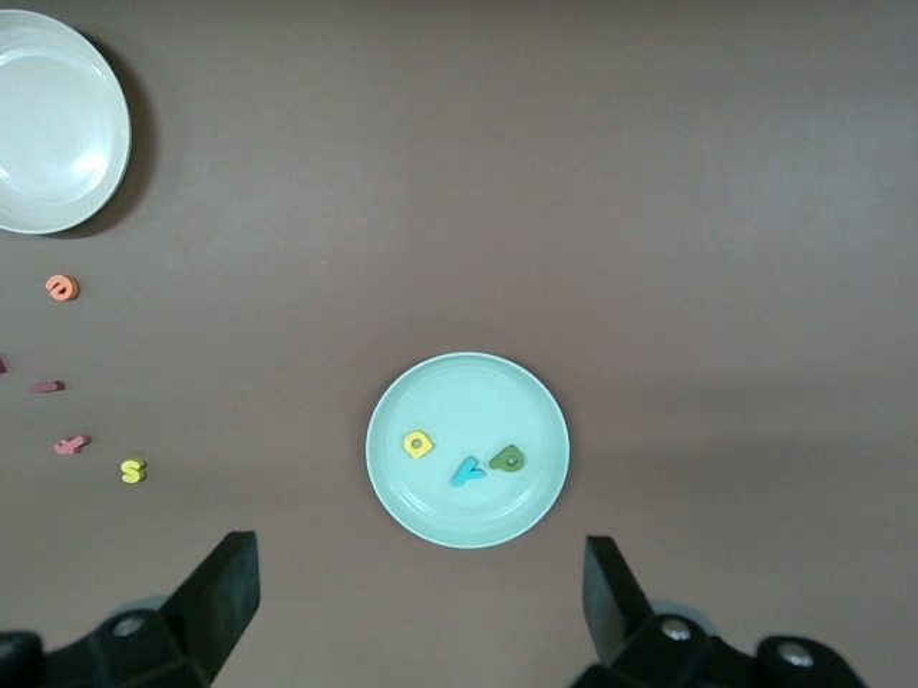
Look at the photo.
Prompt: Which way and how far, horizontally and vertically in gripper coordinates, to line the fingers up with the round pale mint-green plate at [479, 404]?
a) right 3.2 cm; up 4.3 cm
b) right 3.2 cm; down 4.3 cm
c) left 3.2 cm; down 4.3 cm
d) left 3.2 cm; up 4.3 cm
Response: b

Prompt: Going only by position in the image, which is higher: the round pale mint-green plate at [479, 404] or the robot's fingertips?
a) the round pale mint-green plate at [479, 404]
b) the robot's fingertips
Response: a

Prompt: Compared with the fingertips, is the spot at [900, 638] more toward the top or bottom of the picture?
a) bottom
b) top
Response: a

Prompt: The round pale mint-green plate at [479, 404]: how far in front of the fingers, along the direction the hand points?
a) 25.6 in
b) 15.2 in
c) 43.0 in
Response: b

